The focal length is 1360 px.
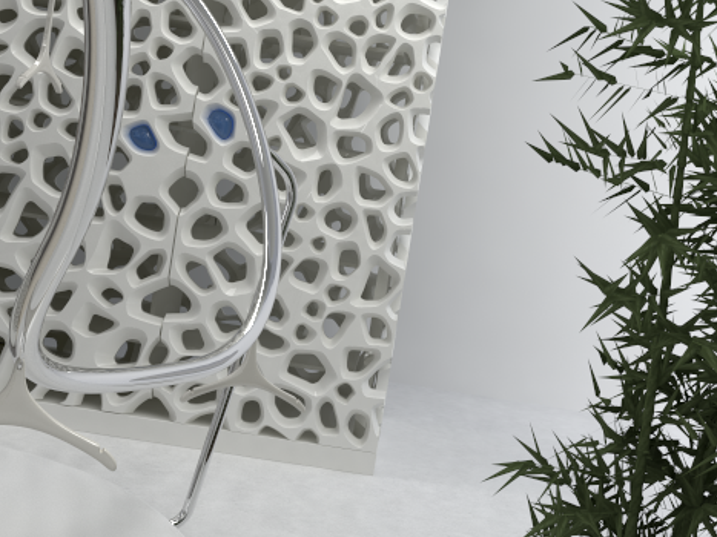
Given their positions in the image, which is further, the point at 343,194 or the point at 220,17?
the point at 220,17

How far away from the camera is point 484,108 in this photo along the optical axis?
8034mm

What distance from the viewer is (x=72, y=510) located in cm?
442

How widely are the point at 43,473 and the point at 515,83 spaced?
4205 mm

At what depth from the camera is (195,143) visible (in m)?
6.57

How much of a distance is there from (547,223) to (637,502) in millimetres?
4978

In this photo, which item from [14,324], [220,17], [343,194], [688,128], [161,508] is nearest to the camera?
[14,324]

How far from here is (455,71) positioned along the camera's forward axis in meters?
8.02

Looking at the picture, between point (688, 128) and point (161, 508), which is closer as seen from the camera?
point (688, 128)

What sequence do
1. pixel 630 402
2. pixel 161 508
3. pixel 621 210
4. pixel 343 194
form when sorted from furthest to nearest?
pixel 621 210 → pixel 343 194 → pixel 161 508 → pixel 630 402

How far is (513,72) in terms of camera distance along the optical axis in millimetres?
8005

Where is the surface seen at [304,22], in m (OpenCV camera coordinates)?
(-0.23, -1.05, 5.81)

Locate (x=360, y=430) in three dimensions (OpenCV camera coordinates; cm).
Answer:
(1, 72, 615)

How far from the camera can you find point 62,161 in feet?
23.1

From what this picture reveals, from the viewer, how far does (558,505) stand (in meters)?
2.99

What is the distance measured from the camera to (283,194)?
590 centimetres

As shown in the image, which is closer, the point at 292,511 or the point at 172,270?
the point at 292,511

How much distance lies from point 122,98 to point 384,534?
348 cm

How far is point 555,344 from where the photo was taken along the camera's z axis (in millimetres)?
8152

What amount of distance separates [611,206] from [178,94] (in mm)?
3181

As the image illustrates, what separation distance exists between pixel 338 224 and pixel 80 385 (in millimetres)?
5033

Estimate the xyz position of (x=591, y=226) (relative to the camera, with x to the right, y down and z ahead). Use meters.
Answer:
(1.40, -0.25, 8.07)

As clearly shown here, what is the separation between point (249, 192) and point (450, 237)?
2469 mm
